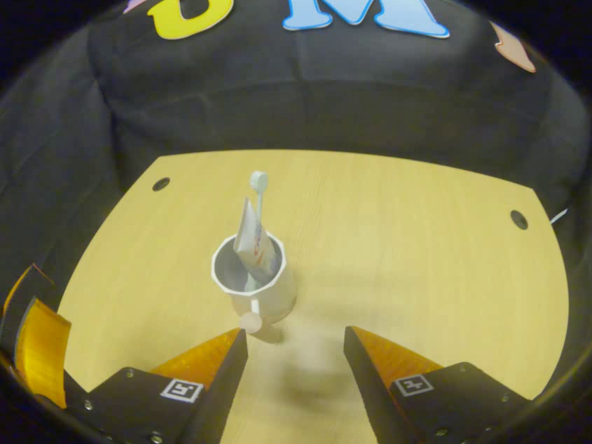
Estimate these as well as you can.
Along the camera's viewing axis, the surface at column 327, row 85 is 16.2 inches out.
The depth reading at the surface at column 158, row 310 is 11.8 inches.
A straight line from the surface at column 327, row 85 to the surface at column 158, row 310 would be 23.7 inches long.
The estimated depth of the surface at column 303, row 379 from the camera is 8.5 inches.
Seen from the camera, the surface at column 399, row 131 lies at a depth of 17.3 inches.
